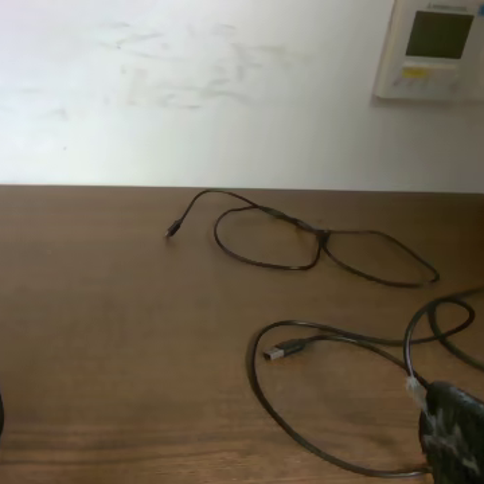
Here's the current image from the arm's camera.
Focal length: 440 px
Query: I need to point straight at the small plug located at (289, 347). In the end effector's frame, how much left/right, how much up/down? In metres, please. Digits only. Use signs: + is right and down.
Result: [0.058, 0.153]
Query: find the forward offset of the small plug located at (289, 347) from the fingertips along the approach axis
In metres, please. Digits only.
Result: 0.213
